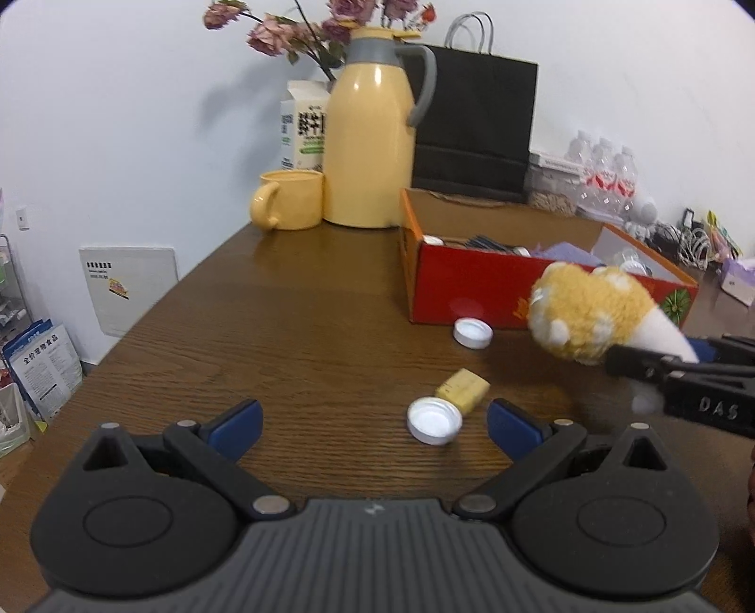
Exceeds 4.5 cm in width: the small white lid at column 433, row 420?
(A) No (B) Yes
(A) No
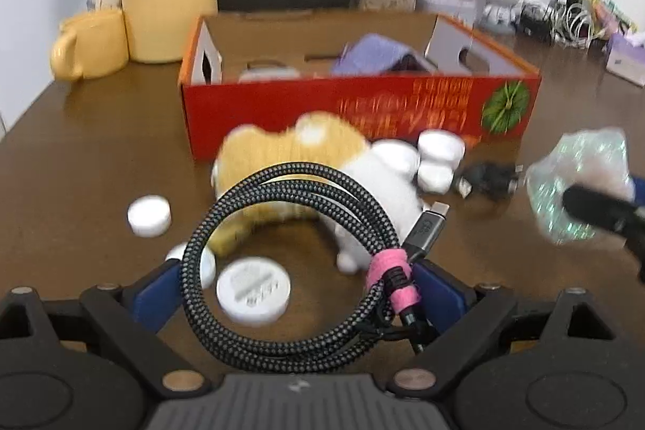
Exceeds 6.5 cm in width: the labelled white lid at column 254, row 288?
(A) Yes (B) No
(B) No
